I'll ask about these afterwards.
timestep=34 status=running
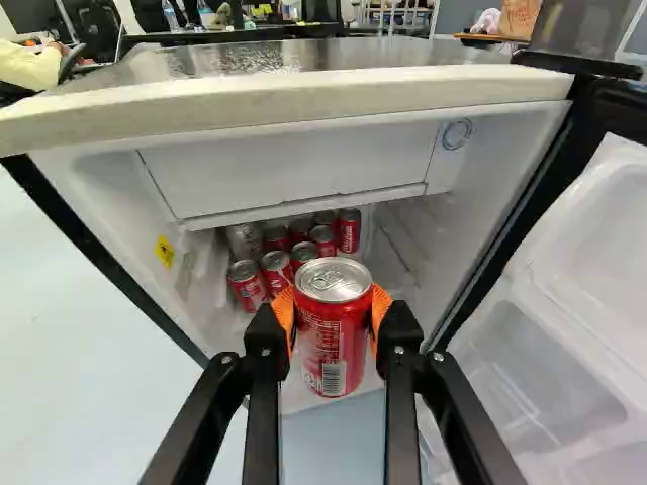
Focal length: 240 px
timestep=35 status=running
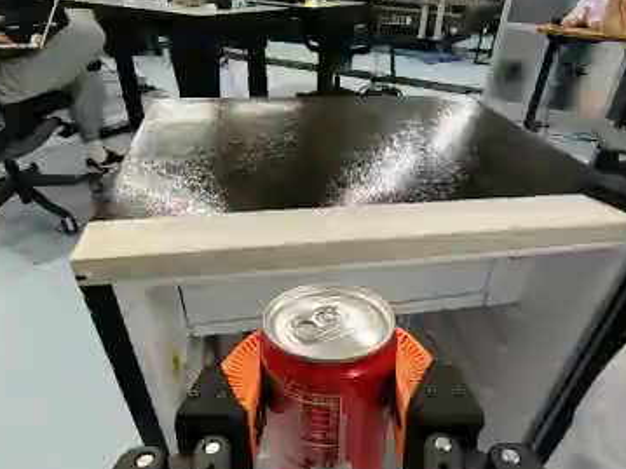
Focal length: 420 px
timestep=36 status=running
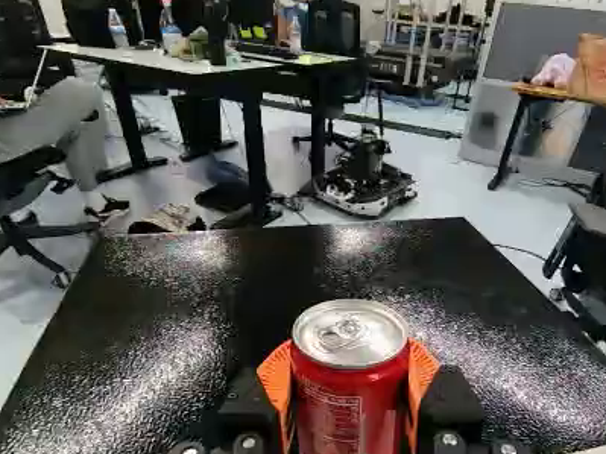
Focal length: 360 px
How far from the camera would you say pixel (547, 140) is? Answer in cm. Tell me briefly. 290.9 cm, roughly.
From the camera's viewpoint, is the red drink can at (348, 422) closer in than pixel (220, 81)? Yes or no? yes
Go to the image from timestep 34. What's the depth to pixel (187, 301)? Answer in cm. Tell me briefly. 29.9 cm.
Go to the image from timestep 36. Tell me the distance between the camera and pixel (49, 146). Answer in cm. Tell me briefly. Maybe 154.0 cm.
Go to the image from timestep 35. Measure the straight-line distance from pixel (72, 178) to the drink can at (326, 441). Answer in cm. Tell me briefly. approx 218.7 cm
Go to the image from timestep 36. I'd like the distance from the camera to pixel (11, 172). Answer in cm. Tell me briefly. Somewhere near 145.7 cm.
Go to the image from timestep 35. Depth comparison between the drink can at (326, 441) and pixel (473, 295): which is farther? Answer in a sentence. The farther one is pixel (473, 295).
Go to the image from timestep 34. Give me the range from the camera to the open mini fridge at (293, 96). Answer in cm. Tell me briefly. Estimated at 16.0 cm.
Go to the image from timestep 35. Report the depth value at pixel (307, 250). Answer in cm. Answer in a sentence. I'd say 29.2 cm.
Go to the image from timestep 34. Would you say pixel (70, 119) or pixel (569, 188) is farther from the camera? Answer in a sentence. Pixel (569, 188), it's more distant.
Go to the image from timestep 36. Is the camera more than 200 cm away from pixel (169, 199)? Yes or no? yes
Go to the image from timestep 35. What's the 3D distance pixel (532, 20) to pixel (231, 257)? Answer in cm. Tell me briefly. Estimated: 357.2 cm.
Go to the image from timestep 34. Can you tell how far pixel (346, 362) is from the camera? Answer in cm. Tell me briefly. Close to 19.2 cm.
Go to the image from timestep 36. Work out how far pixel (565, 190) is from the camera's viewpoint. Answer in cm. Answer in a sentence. It's roughly 281.4 cm from the lens.
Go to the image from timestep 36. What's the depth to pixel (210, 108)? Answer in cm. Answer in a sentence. That's 349.3 cm.
